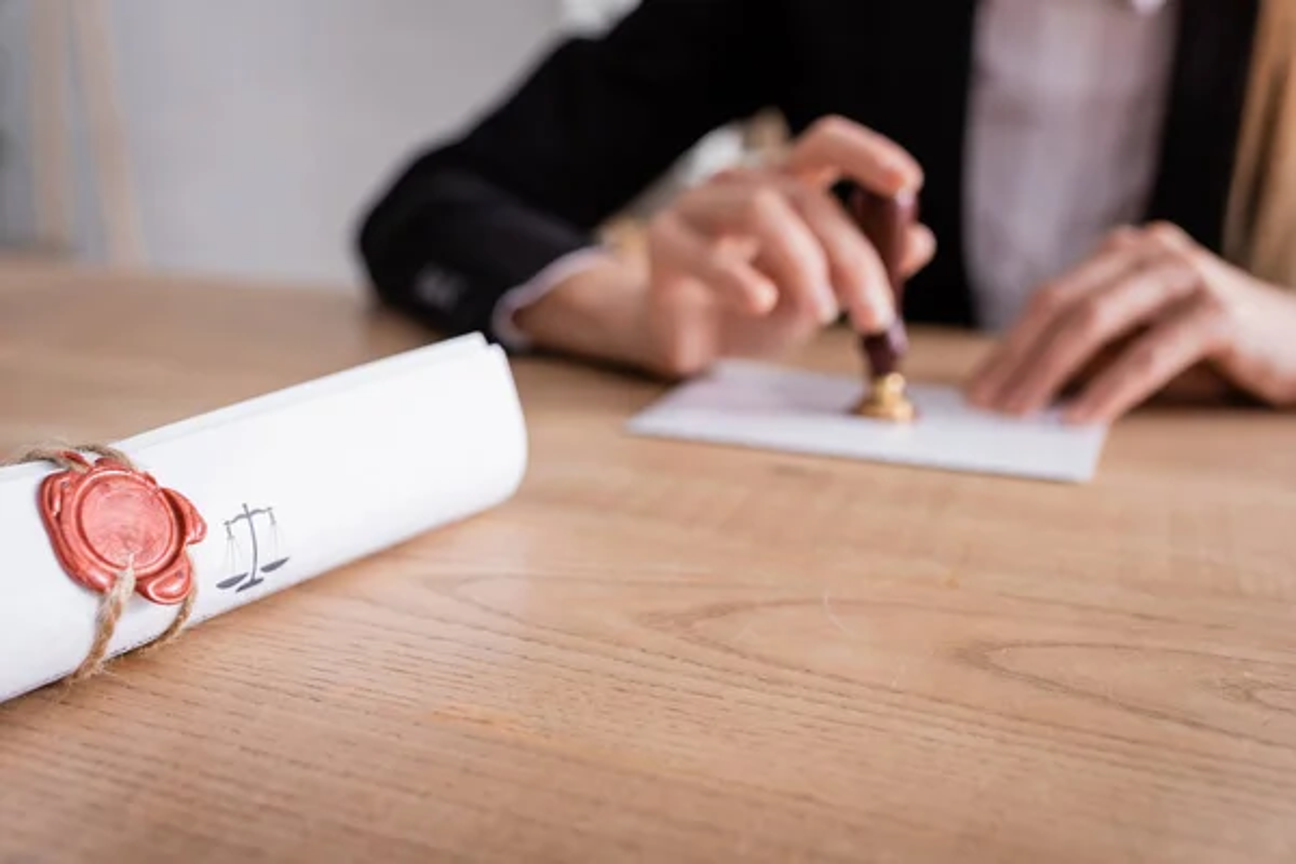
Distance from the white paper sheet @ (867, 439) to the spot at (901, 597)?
13.3cm
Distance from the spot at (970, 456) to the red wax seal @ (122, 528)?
29.2cm
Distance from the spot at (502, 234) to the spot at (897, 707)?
40.1cm
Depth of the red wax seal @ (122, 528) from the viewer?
54.6cm
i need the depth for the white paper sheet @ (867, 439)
73.1cm
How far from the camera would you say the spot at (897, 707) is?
55.0cm
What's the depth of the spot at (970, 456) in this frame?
71.2cm
